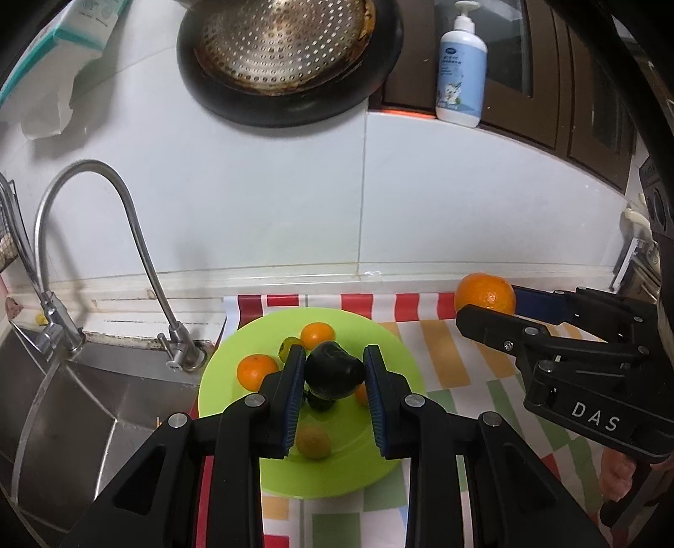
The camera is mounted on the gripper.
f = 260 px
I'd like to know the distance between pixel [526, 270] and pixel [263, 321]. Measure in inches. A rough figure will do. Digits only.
17
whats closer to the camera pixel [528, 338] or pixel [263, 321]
pixel [528, 338]
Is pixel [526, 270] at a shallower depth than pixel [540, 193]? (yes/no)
No
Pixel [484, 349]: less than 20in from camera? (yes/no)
Yes
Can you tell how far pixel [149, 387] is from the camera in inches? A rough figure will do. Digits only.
10
